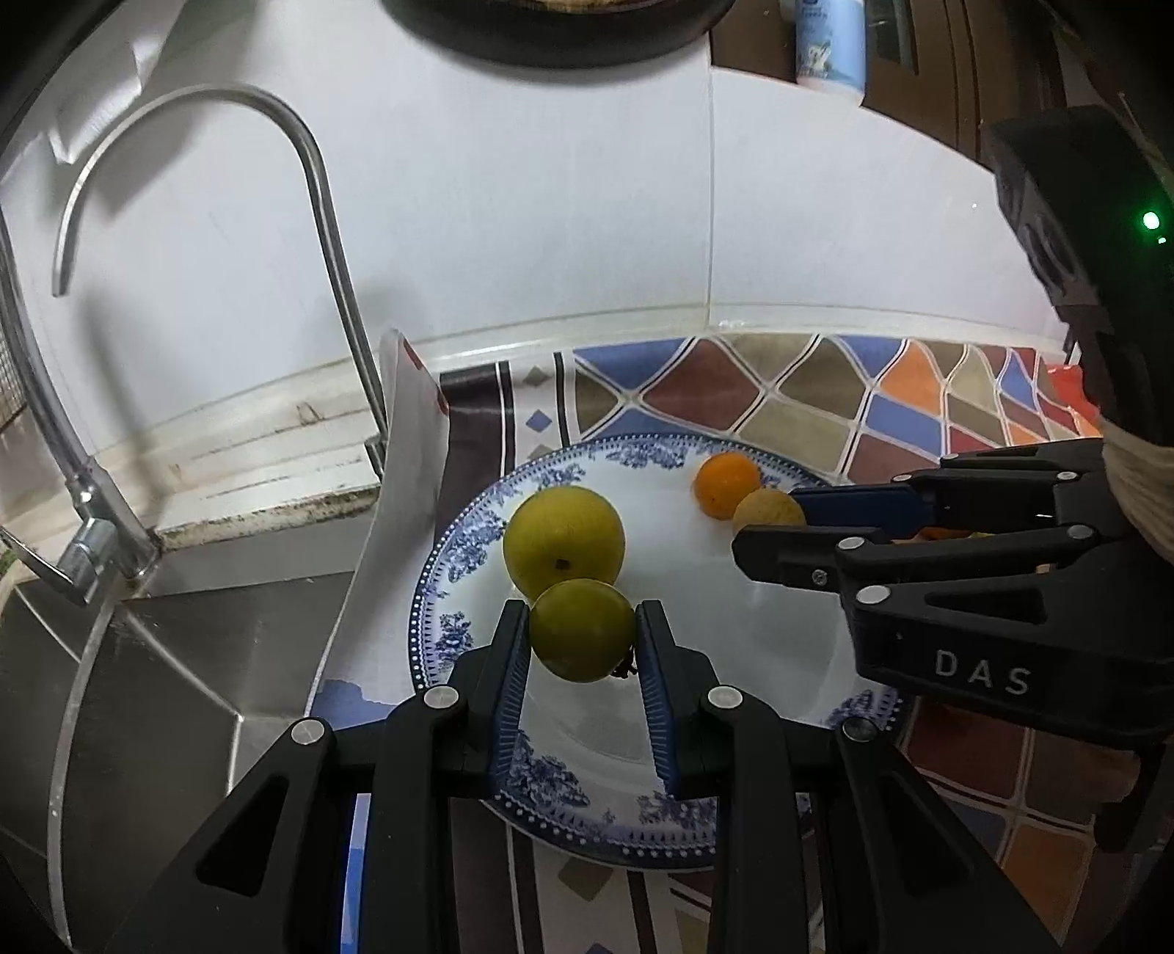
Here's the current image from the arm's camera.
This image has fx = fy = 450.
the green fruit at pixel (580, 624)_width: 3 cm
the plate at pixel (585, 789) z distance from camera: 12 cm
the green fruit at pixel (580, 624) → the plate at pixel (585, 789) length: 6 cm
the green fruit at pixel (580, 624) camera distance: 12 cm
